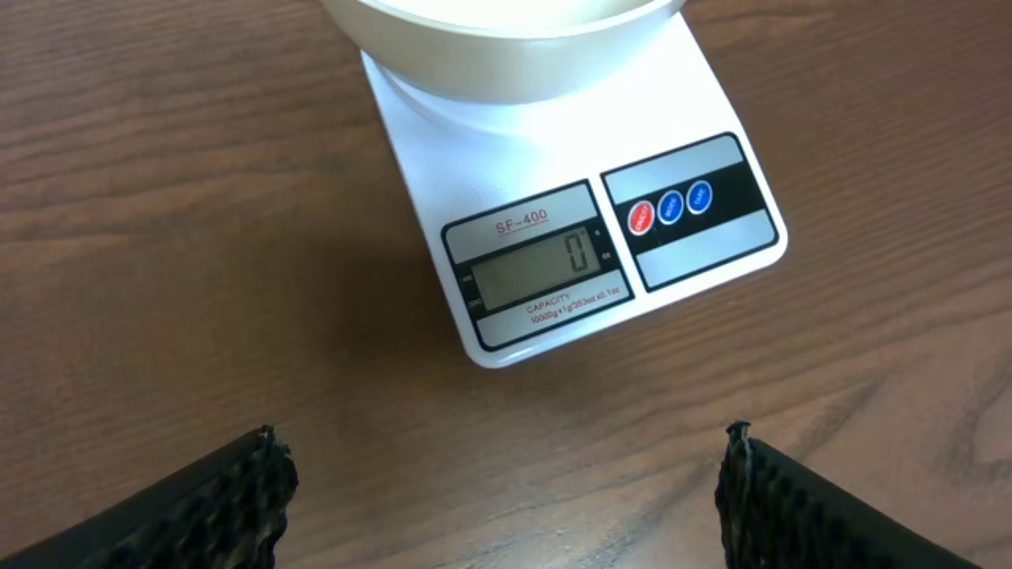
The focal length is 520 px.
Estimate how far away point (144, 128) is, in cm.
23.9
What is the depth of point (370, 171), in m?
0.240
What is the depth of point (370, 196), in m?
0.236
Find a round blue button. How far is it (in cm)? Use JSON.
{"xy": [701, 192], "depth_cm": 22.6}
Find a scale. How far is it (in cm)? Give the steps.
Location: (595, 206)
Edges: (418, 216), (728, 103)
Span in pixels = √((728 − 418)² + (216 − 103)²) = 330 px
True span ≈ 15.0 cm
Distance = focal length × true span / span in pixels = 520 × 15.0 / 330 = 23.6 cm
